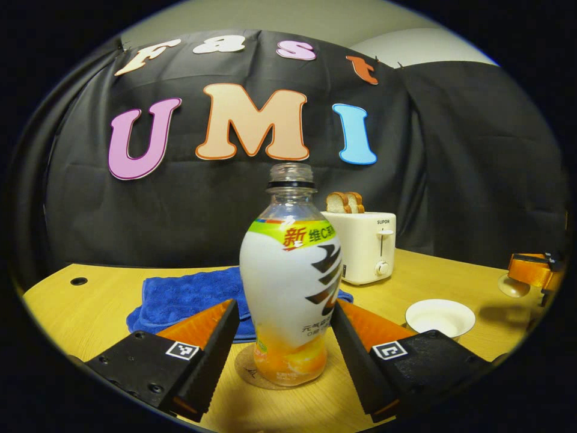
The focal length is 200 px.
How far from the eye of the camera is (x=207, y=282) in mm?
295

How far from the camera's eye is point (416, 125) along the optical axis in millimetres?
825

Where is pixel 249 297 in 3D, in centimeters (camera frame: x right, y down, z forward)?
(-2.4, 5.6, 10.5)

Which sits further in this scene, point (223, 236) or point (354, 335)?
point (223, 236)

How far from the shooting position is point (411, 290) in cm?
32.8

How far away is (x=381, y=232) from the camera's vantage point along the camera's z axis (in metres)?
0.385

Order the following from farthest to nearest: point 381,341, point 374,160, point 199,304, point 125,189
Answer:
1. point 374,160
2. point 125,189
3. point 199,304
4. point 381,341

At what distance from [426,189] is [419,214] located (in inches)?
6.96

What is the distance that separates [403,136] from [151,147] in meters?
1.107

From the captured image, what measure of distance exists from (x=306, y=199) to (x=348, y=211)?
38.4cm

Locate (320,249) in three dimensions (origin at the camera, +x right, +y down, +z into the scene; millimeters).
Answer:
(16, 19, 96)

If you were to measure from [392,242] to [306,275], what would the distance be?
1.300 feet

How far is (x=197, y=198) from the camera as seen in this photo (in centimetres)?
55.8

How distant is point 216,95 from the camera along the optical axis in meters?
0.518

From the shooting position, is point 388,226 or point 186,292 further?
point 388,226

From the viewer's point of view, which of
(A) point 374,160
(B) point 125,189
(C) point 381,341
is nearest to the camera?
(C) point 381,341

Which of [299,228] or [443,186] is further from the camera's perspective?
[443,186]

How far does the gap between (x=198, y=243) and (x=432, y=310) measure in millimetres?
626

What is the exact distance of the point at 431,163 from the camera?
2.727 feet

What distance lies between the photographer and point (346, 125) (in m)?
0.716

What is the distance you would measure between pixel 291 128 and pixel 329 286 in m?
0.681

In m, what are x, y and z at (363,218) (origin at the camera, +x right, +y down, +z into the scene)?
(0.160, 0.003, 0.391)

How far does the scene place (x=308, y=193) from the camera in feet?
0.372
